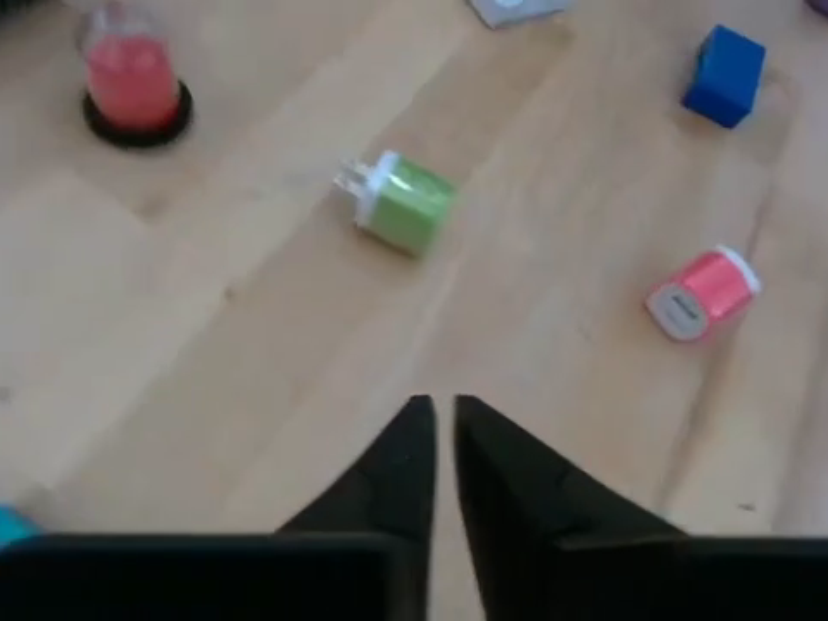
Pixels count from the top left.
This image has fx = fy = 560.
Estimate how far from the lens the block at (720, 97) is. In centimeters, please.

31.4 cm

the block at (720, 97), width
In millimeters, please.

38 mm

